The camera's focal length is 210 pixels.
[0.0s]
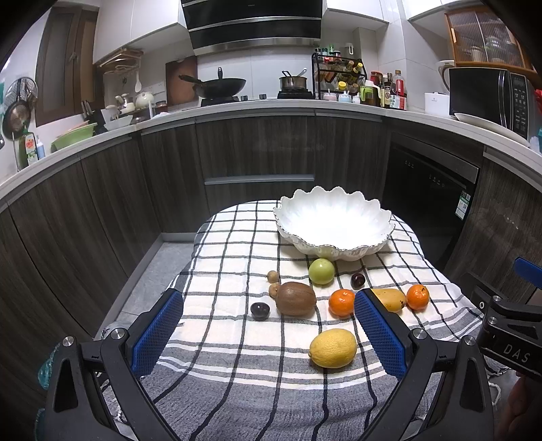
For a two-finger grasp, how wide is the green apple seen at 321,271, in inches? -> 1.9 inches.
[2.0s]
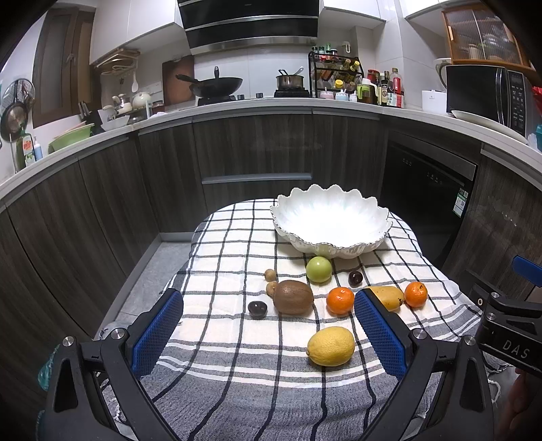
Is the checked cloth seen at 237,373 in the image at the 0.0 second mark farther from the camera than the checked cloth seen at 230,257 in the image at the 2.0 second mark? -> No.
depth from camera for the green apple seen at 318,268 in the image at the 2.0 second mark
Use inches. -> 14.0 inches.
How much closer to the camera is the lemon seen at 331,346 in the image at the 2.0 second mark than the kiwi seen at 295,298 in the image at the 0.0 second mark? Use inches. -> 3.2 inches.
